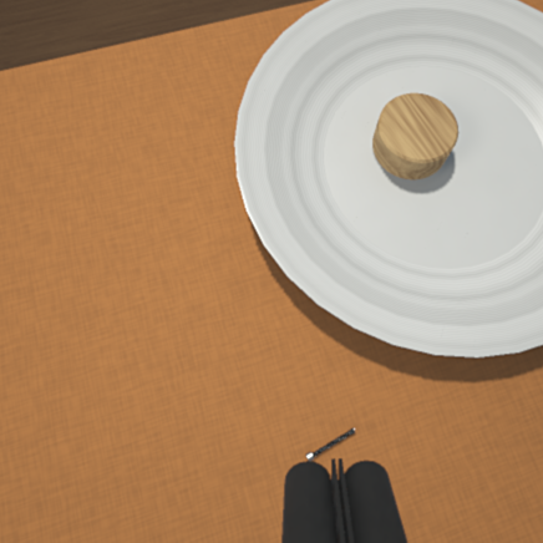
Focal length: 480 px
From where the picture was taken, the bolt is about 23.8 cm away.
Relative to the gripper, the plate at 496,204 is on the right.
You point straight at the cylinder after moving 5.4 cm to the right and 10.6 cm up.
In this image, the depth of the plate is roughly 28.4 cm.
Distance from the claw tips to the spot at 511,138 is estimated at 24.2 cm.
